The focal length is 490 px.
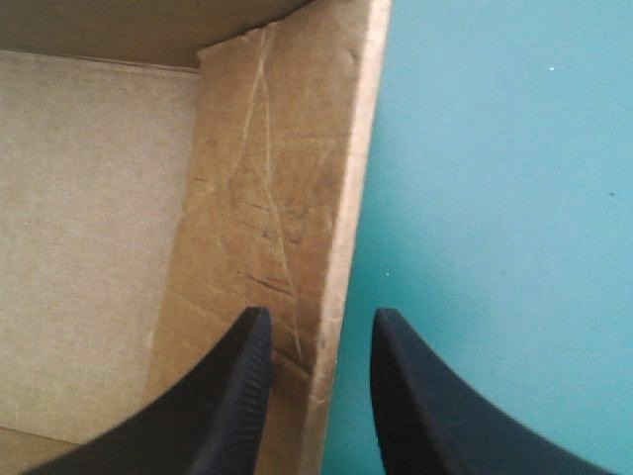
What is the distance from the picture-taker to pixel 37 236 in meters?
0.226

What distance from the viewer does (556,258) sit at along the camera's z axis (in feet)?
0.675

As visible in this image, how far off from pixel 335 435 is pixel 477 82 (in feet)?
0.539

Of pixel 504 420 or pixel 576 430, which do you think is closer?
pixel 504 420

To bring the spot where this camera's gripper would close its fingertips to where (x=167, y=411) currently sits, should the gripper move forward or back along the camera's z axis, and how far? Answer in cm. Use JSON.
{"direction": "back", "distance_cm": 4.8}

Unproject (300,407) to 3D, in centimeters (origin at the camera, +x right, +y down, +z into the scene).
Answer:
(-0.4, 4.5, 11.6)

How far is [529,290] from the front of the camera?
0.207 metres

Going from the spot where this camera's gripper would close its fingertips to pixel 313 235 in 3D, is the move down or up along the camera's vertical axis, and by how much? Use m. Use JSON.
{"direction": "up", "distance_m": 0.027}

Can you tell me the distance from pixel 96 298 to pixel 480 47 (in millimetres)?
202

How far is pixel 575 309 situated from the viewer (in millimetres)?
205

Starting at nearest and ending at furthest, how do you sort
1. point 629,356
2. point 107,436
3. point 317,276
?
point 107,436
point 317,276
point 629,356

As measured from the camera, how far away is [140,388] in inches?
8.69

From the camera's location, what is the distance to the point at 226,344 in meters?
0.097

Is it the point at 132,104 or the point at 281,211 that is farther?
the point at 132,104

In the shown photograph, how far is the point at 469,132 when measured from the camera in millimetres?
210

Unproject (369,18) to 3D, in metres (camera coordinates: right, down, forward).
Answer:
(0.012, -0.044, 0.111)

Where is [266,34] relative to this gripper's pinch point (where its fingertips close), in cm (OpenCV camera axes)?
(-1.6, -8.8, 2.9)

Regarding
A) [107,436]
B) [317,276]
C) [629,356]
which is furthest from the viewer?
[629,356]

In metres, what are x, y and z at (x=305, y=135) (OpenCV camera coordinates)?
(-0.003, -0.021, 0.129)

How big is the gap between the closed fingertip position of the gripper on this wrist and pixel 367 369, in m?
0.100

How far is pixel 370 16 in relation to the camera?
0.111 meters

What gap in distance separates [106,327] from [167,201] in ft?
0.209

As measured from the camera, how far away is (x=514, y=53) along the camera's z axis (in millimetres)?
209

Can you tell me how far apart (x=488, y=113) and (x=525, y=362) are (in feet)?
0.349

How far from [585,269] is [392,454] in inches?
5.76

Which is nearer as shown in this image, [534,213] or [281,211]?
[281,211]

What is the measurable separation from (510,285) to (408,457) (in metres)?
0.142
